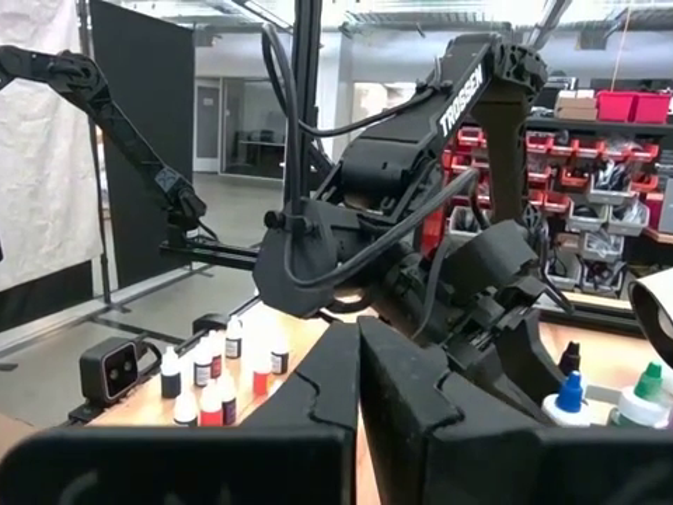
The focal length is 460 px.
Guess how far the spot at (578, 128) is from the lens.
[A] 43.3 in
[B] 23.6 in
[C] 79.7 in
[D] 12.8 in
C
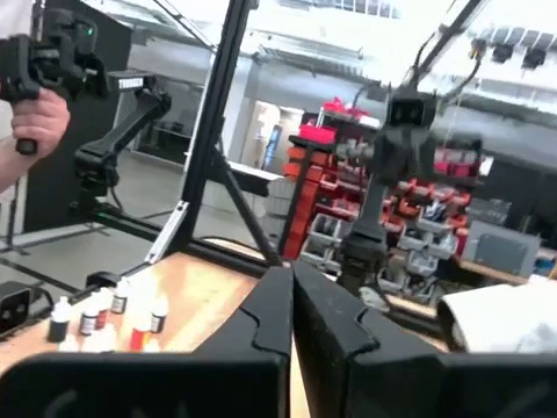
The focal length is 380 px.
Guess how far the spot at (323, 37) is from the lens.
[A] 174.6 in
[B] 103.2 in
A
